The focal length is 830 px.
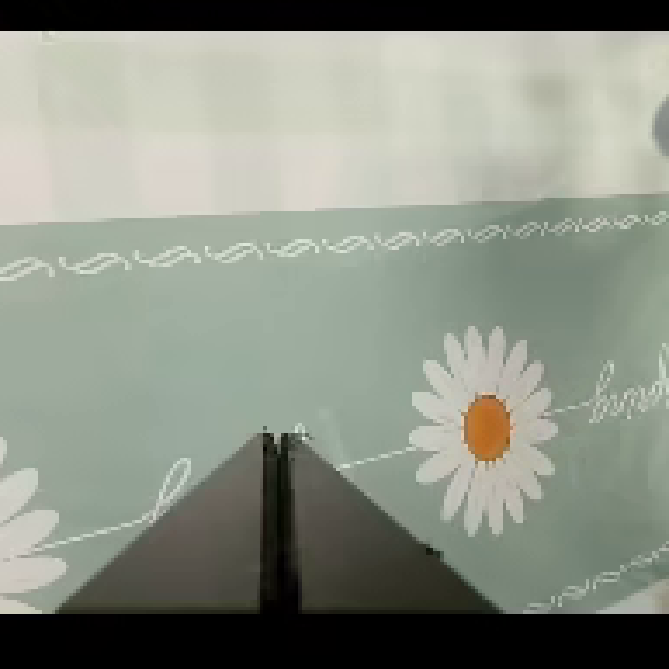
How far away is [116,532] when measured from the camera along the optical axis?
346 millimetres

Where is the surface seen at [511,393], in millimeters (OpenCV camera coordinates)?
(104, 35, 497)

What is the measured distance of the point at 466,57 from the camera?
0.494 metres

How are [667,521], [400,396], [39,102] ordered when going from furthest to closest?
1. [667,521]
2. [400,396]
3. [39,102]

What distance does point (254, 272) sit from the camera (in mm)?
396

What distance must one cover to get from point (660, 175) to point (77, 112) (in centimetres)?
42.5

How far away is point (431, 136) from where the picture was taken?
0.472 m

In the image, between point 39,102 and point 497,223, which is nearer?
point 39,102

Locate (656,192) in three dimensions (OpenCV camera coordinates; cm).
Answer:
(22.7, -10.0, 60.0)

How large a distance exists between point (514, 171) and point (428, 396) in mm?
155

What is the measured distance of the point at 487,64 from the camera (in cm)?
50.4

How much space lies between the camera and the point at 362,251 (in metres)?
0.436

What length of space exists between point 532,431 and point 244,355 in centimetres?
20.3

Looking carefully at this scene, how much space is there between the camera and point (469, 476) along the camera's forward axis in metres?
0.471

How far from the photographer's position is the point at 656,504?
575 mm

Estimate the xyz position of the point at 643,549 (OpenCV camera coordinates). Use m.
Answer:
(0.204, 0.143, 0.563)

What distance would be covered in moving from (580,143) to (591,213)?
4.6 centimetres

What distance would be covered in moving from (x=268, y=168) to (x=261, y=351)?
90 millimetres

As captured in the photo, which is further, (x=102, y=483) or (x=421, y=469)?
(x=421, y=469)

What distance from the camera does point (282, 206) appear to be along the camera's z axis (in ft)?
1.340

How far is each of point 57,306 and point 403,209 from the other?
200 mm

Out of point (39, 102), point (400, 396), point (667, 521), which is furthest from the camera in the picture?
point (667, 521)

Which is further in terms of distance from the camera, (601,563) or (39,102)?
(601,563)
